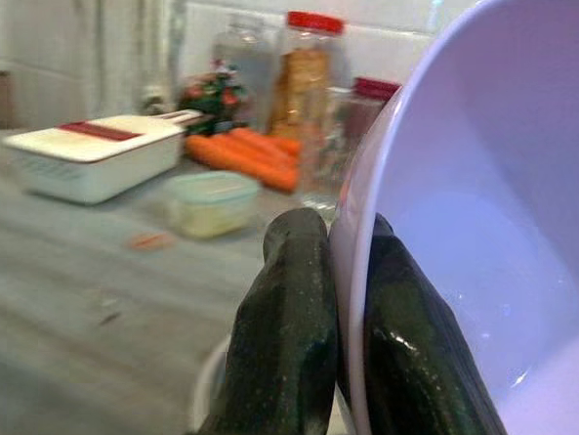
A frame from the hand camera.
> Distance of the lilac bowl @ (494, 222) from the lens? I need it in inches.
5.1 inches, roughly.
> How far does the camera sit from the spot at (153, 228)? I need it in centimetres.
It's roughly 38.3 centimetres from the lens.
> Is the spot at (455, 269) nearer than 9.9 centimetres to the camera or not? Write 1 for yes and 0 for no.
0
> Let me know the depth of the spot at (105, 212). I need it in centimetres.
Estimated at 39.8 centimetres.
